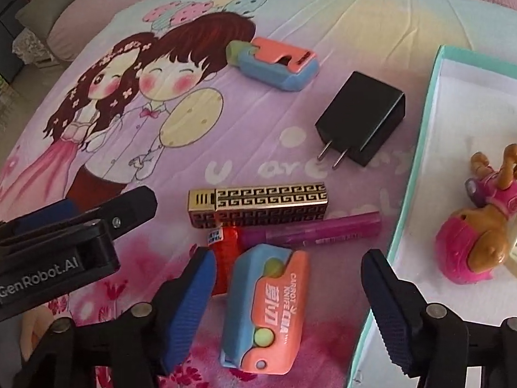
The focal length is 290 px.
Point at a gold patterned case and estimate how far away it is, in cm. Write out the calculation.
Location: (262, 204)
Opposite edges: (188, 209), (328, 202)
Apparent size = √((328 - 188)² + (209 - 202)²) = 140 px
Physical size ≈ 7.9 cm
Distance = focal length · physical size / apparent size = 290 · 7.9 / 140 = 16.4 cm
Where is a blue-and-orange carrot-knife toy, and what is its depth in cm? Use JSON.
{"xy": [267, 306], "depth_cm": 13.7}
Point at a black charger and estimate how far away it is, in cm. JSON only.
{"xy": [359, 121], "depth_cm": 17.6}
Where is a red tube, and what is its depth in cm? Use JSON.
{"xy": [229, 249], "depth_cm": 16.3}
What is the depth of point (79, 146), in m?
0.275
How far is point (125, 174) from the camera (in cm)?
23.6
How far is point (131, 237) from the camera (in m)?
0.202
